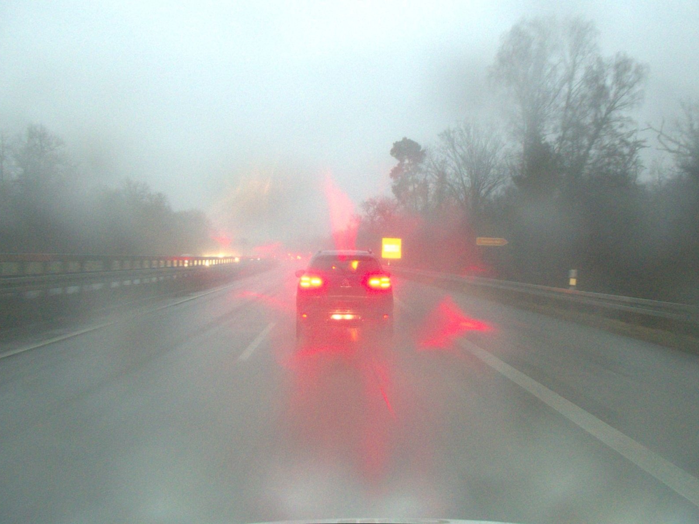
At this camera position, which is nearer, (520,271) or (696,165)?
(520,271)

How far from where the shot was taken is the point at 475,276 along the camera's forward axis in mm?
34617

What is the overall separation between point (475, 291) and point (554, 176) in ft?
55.1

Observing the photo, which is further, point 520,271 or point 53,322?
point 520,271

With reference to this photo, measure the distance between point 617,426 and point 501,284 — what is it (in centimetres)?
2832

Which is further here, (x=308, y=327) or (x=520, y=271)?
(x=520, y=271)

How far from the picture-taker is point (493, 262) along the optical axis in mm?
34493

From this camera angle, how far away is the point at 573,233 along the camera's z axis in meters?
19.7

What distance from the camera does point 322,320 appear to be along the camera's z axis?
1182 cm

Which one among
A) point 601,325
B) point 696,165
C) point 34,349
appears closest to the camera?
point 34,349

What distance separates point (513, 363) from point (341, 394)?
2939 millimetres

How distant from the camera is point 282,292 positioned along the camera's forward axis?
1191cm

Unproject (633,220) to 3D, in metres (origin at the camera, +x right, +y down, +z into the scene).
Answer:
(10.71, -1.49, 26.49)

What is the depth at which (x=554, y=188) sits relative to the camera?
48.0 meters

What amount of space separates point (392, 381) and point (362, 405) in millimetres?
665

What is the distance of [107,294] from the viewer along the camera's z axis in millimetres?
23096

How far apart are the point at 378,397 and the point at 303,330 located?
5.39ft

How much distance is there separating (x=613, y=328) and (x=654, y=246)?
37.8 feet

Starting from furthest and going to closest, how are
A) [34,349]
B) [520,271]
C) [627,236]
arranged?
[520,271]
[627,236]
[34,349]

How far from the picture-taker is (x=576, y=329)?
19.6m

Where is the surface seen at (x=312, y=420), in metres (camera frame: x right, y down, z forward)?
(-0.36, 1.44, 6.71)

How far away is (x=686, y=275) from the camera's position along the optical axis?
20.4 meters

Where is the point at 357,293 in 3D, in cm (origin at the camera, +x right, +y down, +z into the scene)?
(14, 51, 1182)
